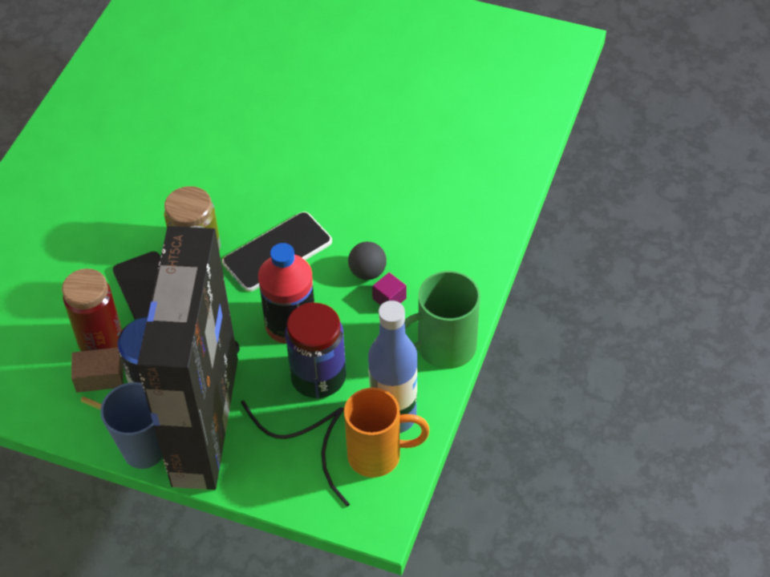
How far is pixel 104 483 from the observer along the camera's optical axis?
2.571 metres

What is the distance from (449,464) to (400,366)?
34.93 inches

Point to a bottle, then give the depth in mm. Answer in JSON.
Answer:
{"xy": [395, 361], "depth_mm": 1724}

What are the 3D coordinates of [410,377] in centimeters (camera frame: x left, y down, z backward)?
(-3.1, 10.8, -175.5)

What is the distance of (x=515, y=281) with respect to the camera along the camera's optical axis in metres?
2.825

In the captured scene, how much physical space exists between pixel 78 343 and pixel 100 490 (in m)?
0.720

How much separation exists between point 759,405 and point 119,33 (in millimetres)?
1327

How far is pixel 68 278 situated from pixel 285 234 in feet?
1.093

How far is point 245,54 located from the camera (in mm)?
2263

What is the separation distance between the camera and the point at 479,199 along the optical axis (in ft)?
6.819

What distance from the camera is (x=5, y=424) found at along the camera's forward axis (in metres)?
1.864

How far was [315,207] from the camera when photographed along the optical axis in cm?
207.5

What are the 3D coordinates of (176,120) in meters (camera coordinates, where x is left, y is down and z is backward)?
(0.318, -0.255, -2.180)

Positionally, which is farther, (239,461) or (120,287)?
(120,287)

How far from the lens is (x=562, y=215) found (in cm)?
292.3

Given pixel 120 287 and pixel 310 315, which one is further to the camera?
pixel 120 287

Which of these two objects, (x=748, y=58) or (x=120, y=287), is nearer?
(x=120, y=287)

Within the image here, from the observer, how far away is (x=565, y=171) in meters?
2.994
